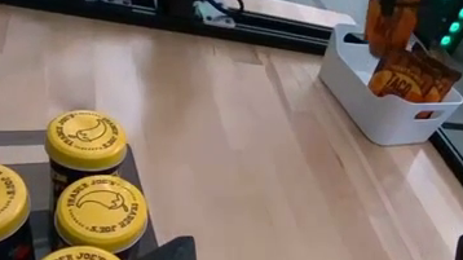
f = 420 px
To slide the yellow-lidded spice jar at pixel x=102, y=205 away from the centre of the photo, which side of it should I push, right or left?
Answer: Right
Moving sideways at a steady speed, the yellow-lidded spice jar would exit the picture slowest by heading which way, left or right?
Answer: Right
